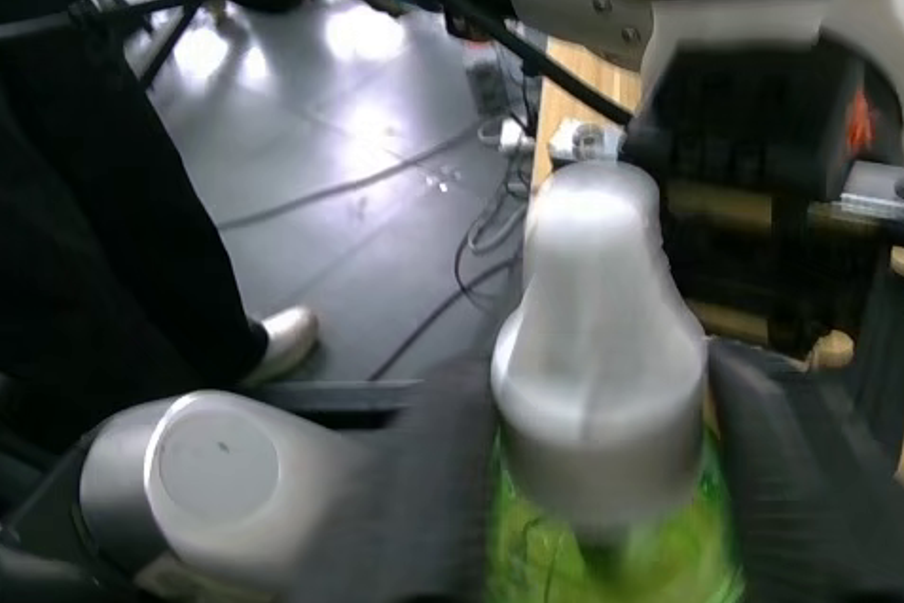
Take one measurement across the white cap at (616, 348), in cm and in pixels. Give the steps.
Actual span ≈ 2.4 cm
Edges: (498, 344), (706, 352)
Apparent span = √((706 − 498)² + (352 − 344)²) = 208 px
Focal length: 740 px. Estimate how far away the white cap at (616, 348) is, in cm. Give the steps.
Distance = focal length × actual span / apparent span = 740 × 2.4 / 208 = 8.5 cm
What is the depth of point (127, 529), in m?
0.310
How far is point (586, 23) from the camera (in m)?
0.187
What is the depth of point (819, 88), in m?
0.123
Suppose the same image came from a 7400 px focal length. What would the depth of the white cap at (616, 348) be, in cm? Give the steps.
Distance = focal length × actual span / apparent span = 7400 × 2.4 / 208 = 85.4 cm
